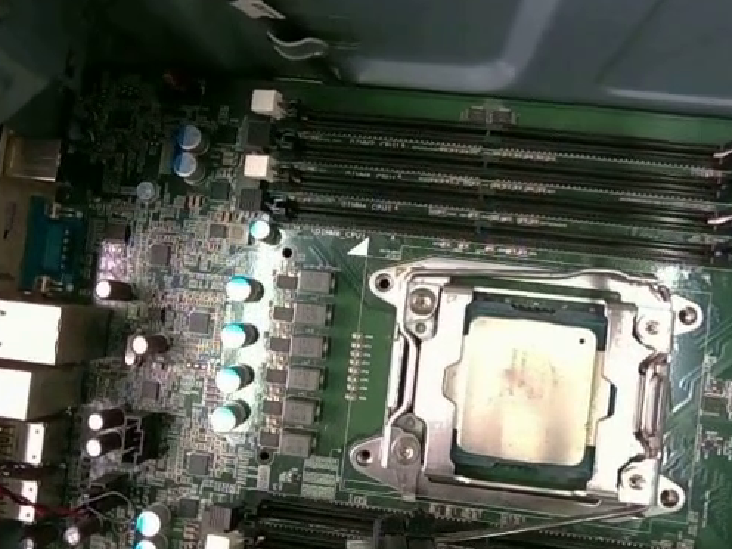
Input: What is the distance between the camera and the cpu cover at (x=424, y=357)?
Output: 180mm.
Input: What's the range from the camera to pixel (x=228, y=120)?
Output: 195mm.
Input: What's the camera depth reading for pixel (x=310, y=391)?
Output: 186mm.
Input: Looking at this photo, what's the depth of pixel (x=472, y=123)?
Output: 186mm.
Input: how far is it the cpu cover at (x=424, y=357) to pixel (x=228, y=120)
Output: 101mm.
